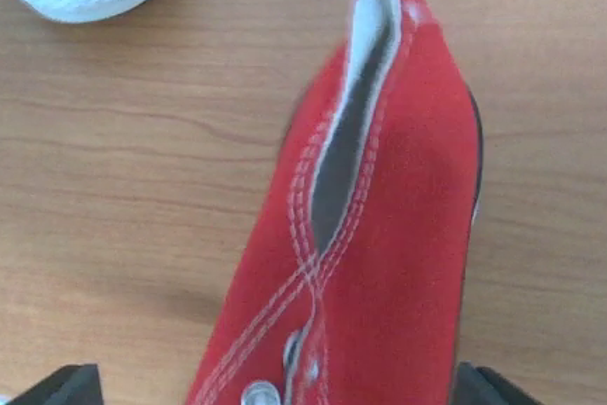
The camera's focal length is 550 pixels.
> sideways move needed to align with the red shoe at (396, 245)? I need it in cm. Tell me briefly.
Taken left-right from the claw, the red shoe at (396, 245) is located 3.0cm to the right.
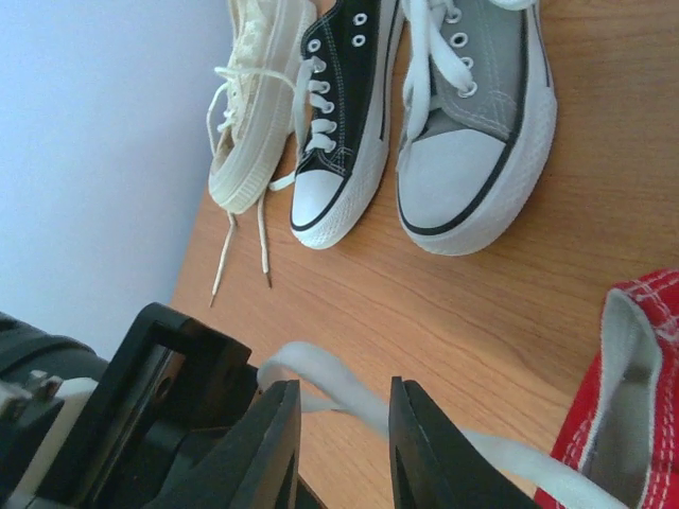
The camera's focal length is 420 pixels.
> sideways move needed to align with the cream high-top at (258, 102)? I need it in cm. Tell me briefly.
Taken left-right from the claw, the cream high-top at (258, 102) is located 9.0cm to the left.
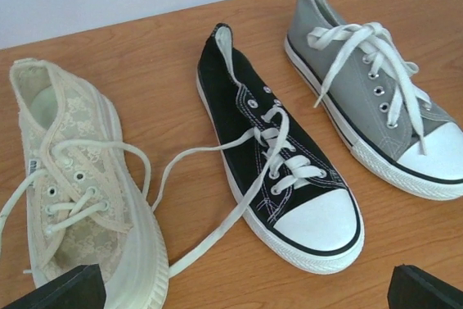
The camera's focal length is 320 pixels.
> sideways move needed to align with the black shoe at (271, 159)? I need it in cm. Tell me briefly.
Taken left-right from the claw, the black shoe at (271, 159) is located 2.1cm to the right.
